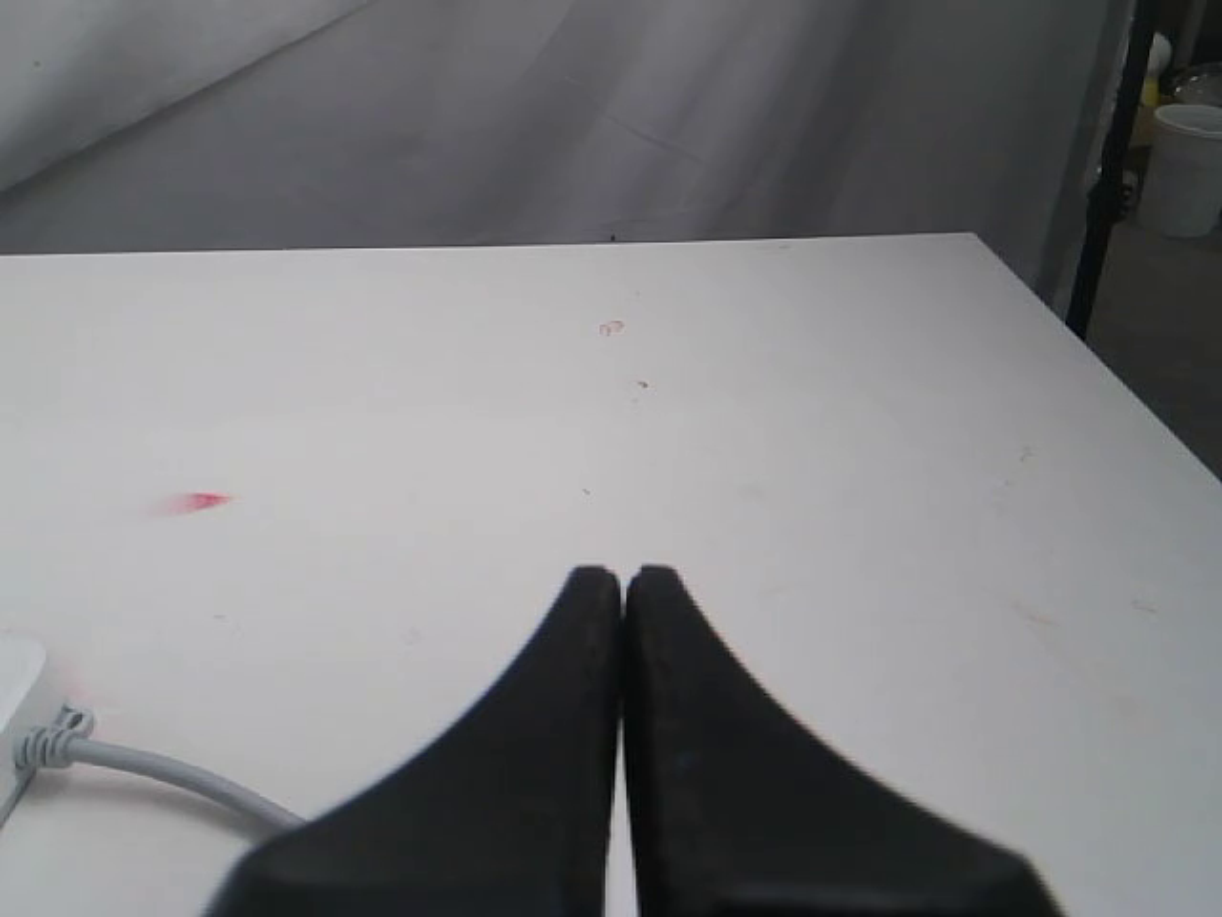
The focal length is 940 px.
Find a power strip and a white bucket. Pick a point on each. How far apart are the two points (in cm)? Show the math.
Power strip: at (31, 702), depth ≈ 30.1 cm
White bucket: at (1180, 199), depth ≈ 254.1 cm
Difference in the image plane ≈ 184.2 cm
Depth difference = 254.1 - 30.1 = 224.0 cm
Distance = √(difference in the image plane² + depth difference²) = √(184.2² + 224.0²) = 290.0 cm
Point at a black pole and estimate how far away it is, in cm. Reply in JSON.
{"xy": [1104, 205], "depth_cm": 92.4}
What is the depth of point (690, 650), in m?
0.093
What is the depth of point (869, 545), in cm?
40.5
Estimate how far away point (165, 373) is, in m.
0.523
